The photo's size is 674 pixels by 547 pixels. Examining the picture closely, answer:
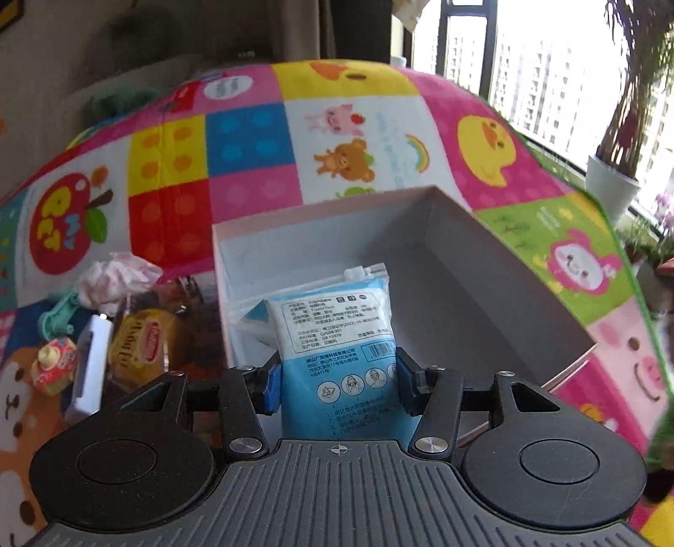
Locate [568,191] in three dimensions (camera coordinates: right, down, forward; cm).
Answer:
(36.3, -13.6, 38.8)

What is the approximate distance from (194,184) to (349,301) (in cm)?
26.8

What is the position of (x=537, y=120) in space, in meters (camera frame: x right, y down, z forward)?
(1.458, -1.157, 1.763)

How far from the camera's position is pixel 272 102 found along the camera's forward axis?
0.347 metres

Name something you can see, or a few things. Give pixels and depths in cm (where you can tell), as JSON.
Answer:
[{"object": "crumpled tissue", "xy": [114, 280], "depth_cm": 22.5}, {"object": "blue packet", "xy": [341, 349], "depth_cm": 11.5}, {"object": "open box", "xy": [464, 261], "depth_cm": 25.5}, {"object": "white block", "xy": [91, 366], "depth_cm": 15.6}, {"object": "play mat", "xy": [379, 126], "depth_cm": 36.4}, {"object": "teal clip", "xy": [59, 314]}]

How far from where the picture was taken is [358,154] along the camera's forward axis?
1.154ft

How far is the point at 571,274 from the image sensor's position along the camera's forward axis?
285 mm

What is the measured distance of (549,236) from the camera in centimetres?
32.6

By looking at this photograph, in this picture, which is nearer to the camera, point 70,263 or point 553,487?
point 553,487

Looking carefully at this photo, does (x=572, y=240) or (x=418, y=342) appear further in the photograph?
(x=572, y=240)

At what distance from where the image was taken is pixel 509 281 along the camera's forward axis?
20.7cm

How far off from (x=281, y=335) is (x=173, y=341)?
10.5 centimetres

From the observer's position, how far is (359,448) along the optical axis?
2.41 inches

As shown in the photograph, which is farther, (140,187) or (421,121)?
(421,121)

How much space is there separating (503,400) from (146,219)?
13.74 inches

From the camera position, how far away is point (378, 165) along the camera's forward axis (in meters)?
0.355

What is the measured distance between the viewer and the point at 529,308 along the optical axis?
0.627 ft

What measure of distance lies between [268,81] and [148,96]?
1.683 ft
